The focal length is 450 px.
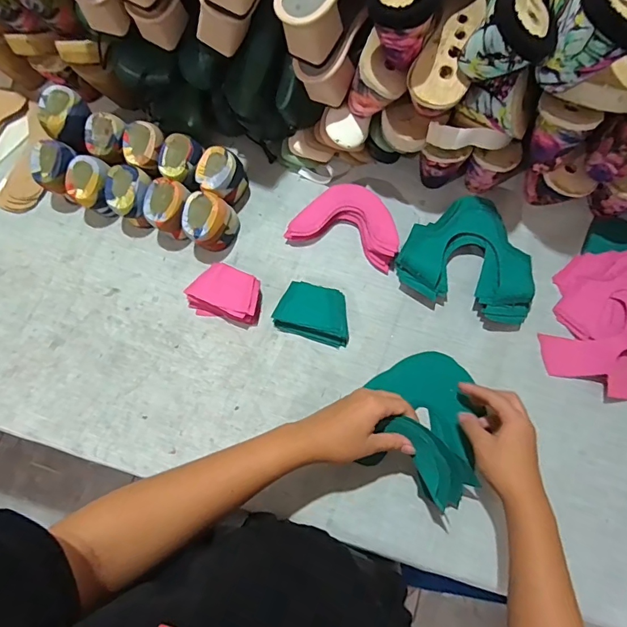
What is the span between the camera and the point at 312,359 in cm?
55.1

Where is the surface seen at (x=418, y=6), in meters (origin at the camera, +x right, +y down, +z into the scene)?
(0.091, -0.266, 0.388)

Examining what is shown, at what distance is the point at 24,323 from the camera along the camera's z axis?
568mm

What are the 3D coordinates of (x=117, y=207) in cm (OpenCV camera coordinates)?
(-24.2, -13.0, 55.2)

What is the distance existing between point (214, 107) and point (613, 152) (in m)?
0.481

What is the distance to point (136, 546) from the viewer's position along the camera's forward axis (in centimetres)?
32.6

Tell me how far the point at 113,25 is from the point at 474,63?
389 millimetres

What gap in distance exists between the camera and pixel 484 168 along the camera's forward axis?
20.83 inches

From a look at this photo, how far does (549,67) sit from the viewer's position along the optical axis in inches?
15.58

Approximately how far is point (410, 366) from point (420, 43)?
0.343m

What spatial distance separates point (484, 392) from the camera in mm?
476

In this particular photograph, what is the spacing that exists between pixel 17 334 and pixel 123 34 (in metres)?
0.382

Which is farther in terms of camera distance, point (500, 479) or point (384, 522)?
point (384, 522)

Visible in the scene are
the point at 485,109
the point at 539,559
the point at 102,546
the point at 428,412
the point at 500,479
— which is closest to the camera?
the point at 102,546

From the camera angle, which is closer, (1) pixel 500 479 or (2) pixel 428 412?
(1) pixel 500 479

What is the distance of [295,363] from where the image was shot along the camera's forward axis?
1.801 feet

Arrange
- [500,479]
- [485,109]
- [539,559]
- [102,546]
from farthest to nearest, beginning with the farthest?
1. [485,109]
2. [500,479]
3. [539,559]
4. [102,546]

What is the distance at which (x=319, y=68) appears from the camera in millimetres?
469

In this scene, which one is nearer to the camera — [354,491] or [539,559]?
[539,559]

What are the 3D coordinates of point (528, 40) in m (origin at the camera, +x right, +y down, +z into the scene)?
(0.176, -0.223, 0.366)

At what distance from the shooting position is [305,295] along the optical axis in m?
0.552

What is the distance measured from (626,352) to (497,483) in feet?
0.792

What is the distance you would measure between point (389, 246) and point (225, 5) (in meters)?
0.308
